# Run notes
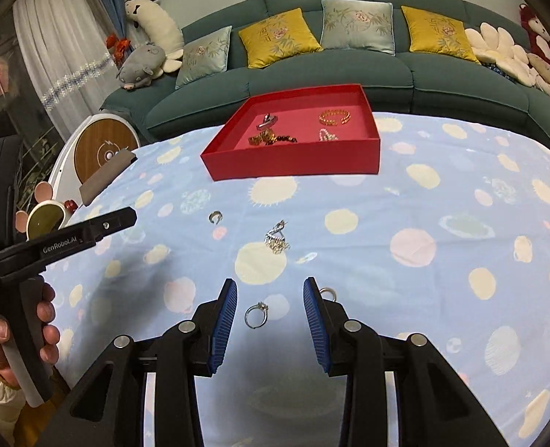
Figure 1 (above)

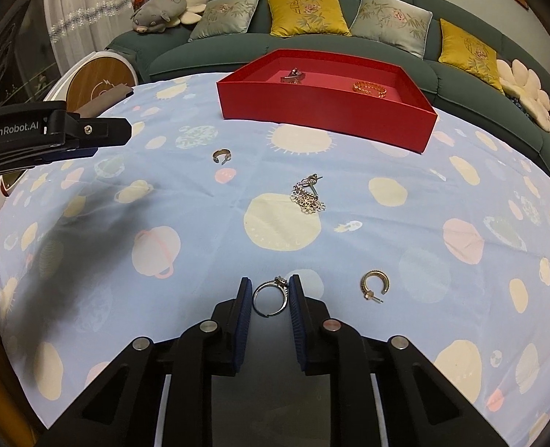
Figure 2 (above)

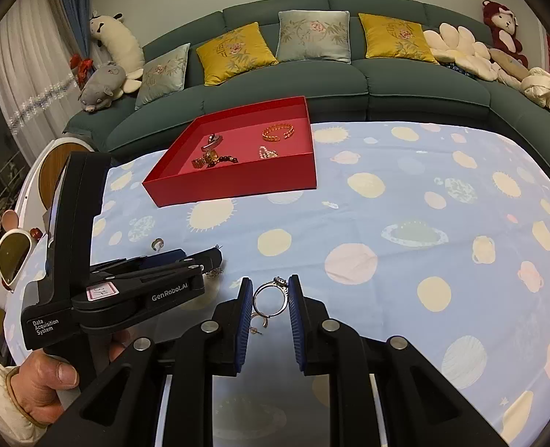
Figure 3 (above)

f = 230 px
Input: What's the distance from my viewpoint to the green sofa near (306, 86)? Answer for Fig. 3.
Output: I'd say 77.2 cm.
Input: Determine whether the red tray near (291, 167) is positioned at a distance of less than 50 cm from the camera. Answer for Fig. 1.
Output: yep
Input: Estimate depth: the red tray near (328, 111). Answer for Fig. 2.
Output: 20.7 cm.
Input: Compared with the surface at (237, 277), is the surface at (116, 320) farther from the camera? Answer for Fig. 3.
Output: nope
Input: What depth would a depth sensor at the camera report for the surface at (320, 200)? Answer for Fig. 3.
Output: It's roughly 25.6 cm from the lens.
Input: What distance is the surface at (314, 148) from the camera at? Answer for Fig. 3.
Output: That's 33.5 cm.
